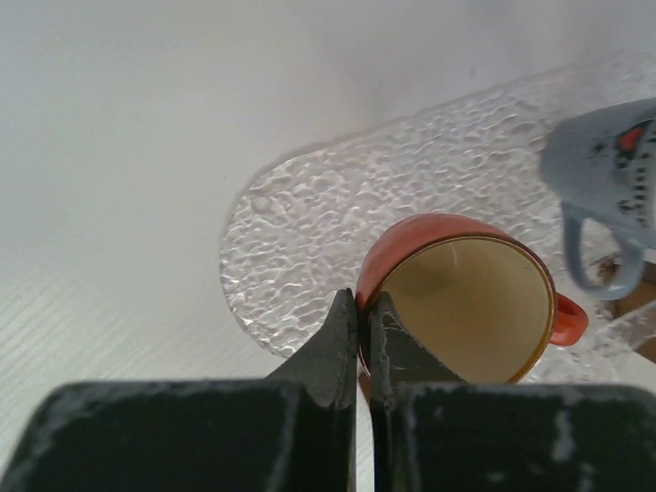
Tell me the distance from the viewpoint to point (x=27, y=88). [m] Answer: 0.194 metres
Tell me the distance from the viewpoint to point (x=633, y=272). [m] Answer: 0.185 metres
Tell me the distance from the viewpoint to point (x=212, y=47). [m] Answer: 0.201 metres
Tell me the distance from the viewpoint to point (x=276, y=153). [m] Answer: 0.217 metres
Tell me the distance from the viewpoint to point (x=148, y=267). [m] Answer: 0.221 metres
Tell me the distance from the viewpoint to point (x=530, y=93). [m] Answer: 0.231 metres
